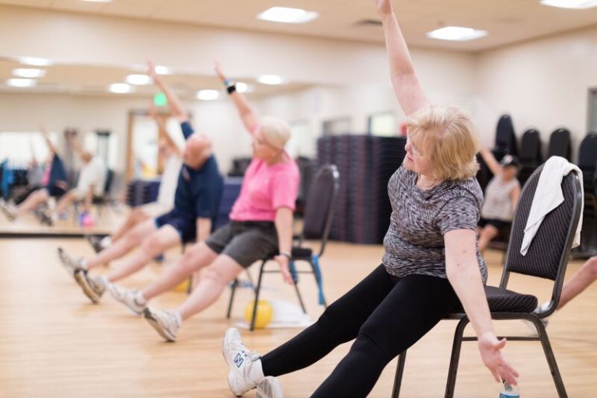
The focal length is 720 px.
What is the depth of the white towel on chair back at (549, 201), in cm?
245.0
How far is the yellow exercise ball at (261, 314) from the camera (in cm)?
406.2
